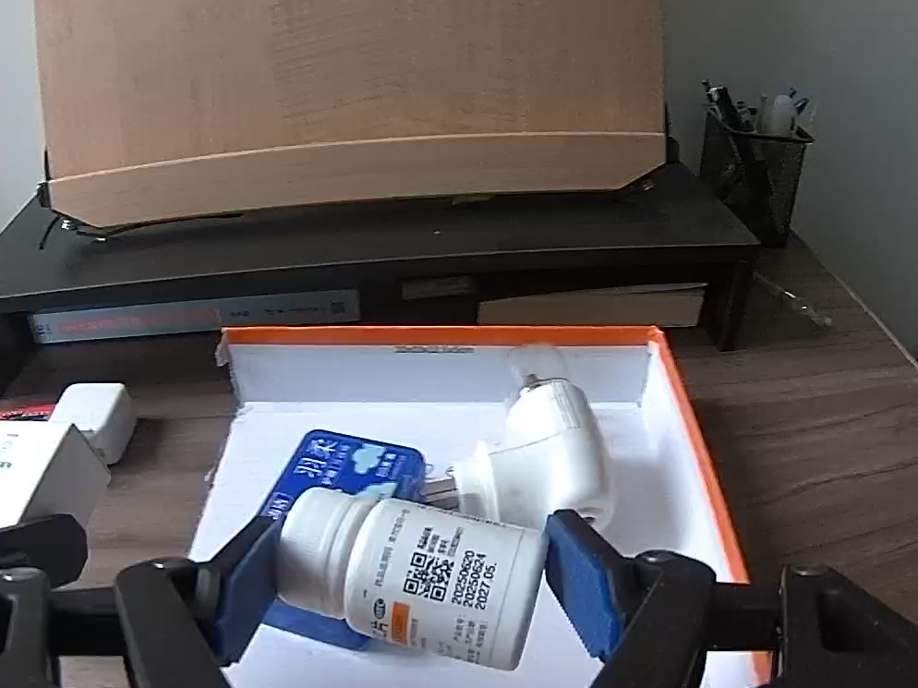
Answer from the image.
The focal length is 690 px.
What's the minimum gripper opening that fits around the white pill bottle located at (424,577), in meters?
0.028 meters
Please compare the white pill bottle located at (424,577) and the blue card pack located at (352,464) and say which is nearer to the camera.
the white pill bottle
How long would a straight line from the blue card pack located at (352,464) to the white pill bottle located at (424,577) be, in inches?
6.8 inches
